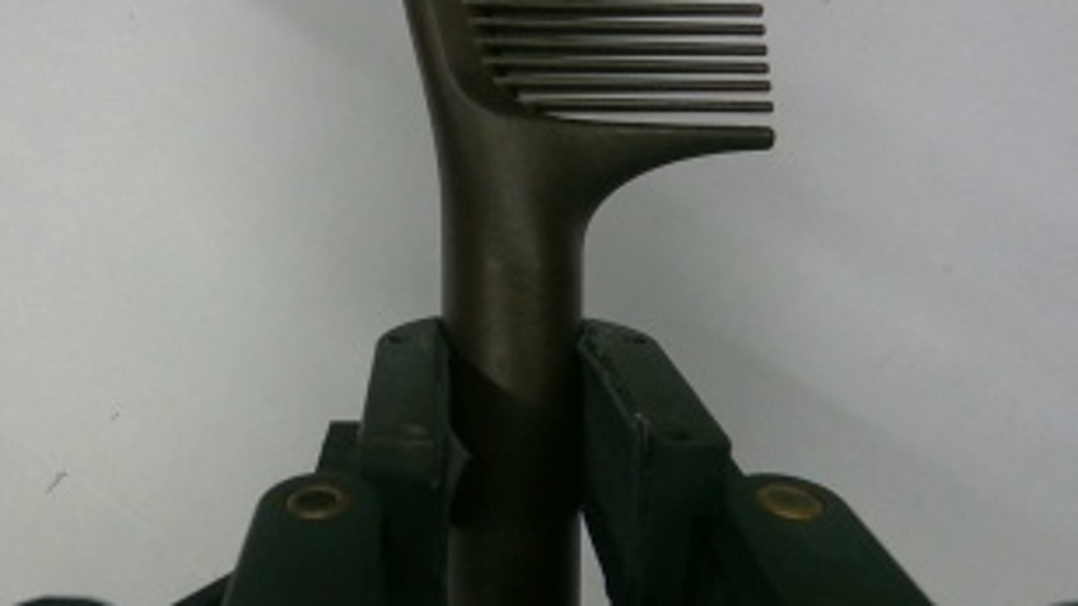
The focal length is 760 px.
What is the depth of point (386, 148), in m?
0.177
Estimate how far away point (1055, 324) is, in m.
0.168
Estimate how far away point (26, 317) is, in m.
0.174
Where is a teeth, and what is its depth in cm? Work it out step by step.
Pixel: (610, 1)
Edges: (470, 19), (750, 19)
Apparent size = 750 − 470 = 280 px
Real size ≈ 3.1 cm
Depth = focal length × real size / apparent size = 760 × 3.1 / 280 = 8.4 cm
